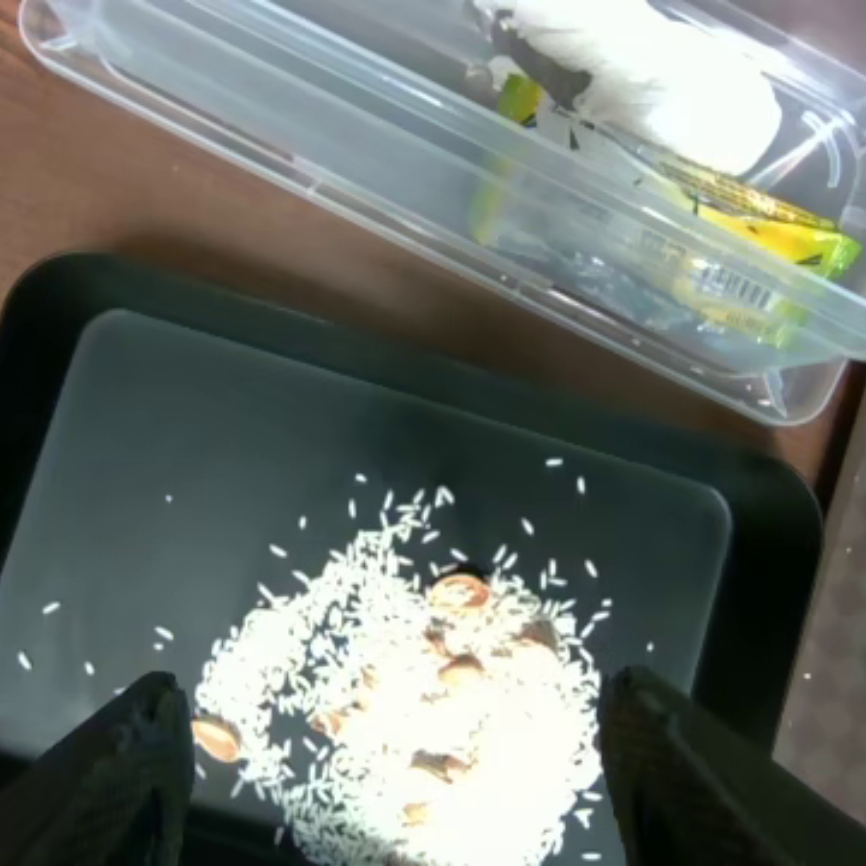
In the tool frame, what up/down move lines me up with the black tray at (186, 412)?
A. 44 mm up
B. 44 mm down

B

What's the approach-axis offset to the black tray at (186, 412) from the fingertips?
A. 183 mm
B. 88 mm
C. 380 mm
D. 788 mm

A

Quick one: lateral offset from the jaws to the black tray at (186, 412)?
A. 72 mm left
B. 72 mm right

A

